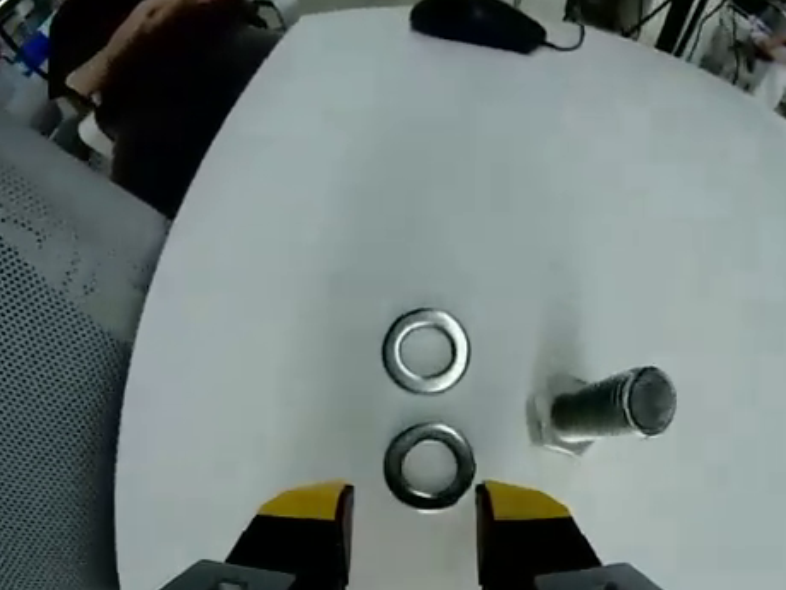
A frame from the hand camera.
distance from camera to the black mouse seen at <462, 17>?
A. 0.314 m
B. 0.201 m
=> B
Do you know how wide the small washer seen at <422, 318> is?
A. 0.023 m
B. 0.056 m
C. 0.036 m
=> C
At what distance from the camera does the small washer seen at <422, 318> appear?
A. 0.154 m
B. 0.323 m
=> A
